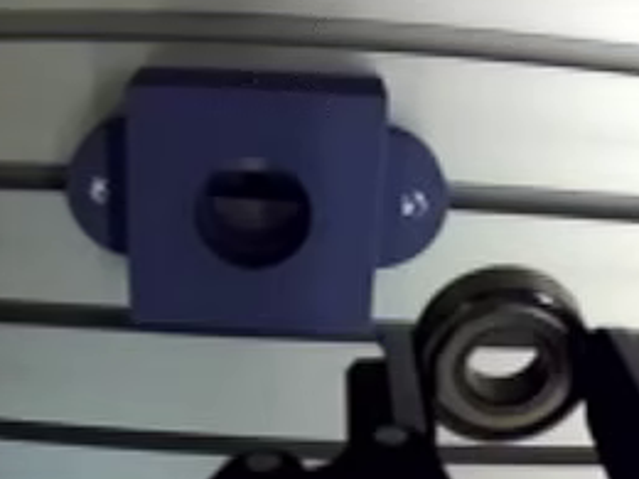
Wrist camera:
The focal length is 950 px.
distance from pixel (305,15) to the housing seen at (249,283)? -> About 3.2 inches.
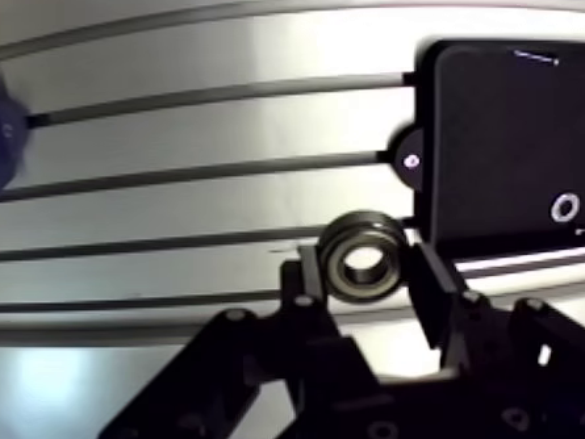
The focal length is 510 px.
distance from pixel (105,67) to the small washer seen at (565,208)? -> About 13.0 inches.
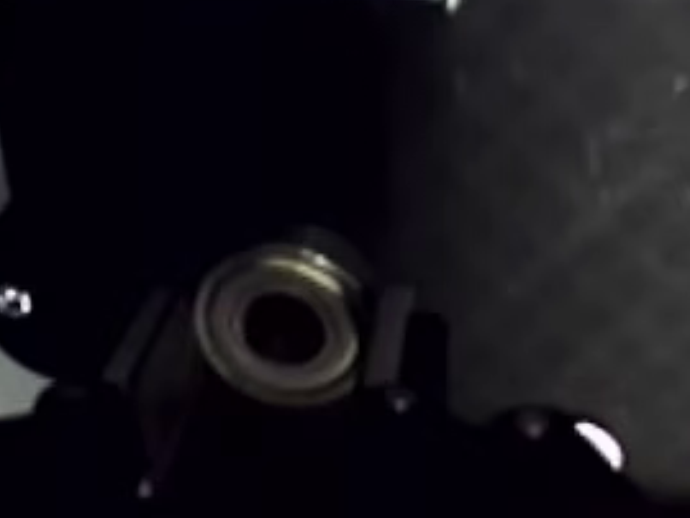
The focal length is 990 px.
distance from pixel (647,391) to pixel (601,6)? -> About 3.5 inches.
